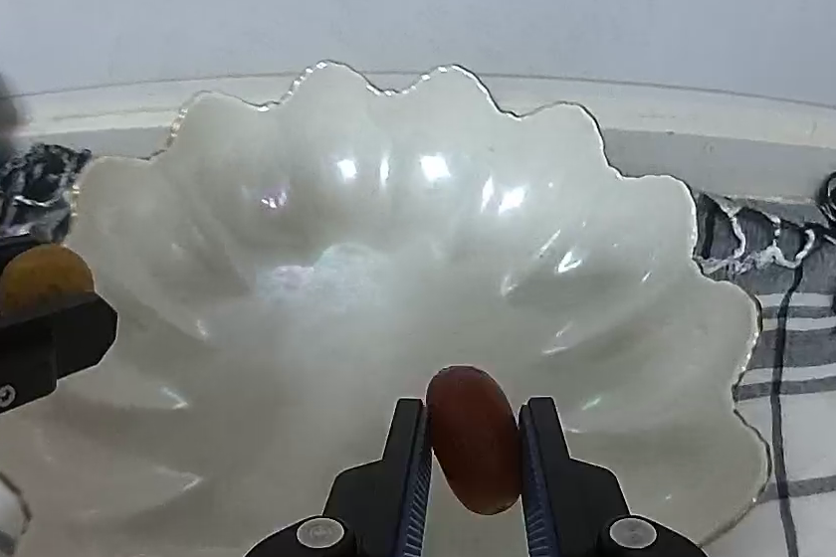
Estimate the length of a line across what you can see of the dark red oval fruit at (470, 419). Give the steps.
Physical span ≈ 3.2 cm
Endpoints: (457, 366), (494, 515)
Apparent span = √((494 - 457)² + (515 - 366)²) = 154 px
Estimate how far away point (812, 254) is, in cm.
30.7
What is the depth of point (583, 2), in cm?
27.6
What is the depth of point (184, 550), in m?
0.185
